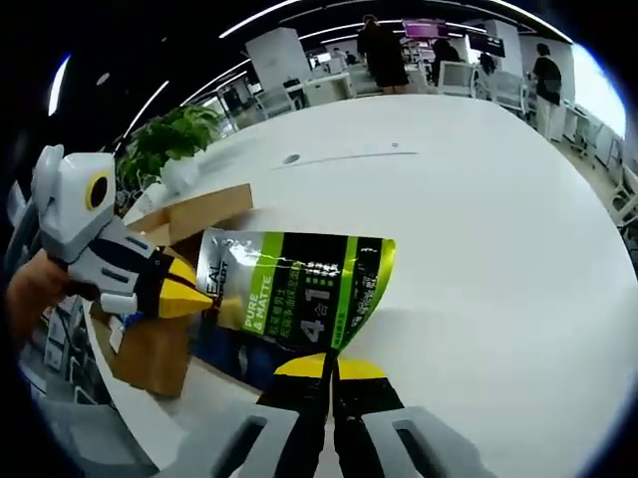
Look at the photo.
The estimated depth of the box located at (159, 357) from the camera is 14cm.
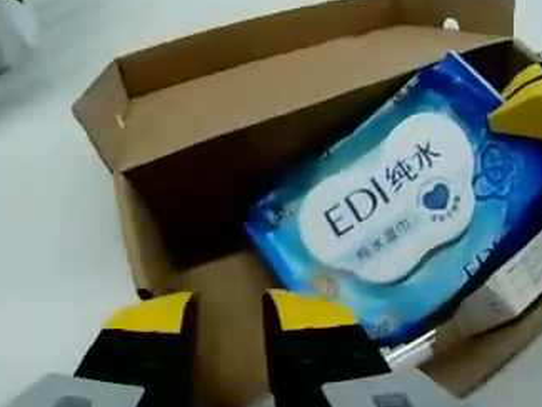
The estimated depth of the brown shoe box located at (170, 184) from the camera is 18cm.
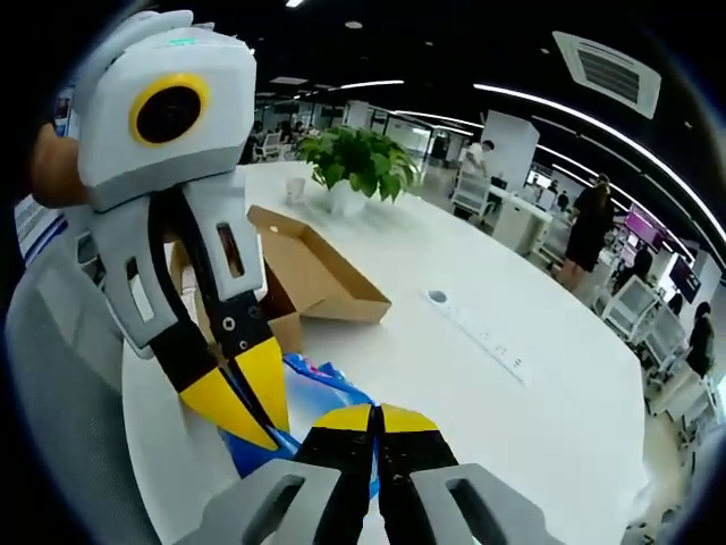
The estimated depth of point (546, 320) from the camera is 51cm.
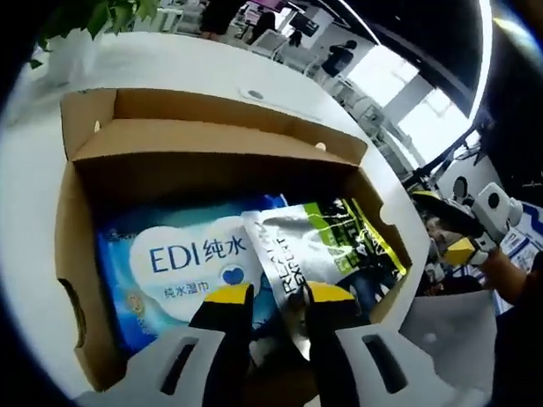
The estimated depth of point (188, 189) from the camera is 13cm.
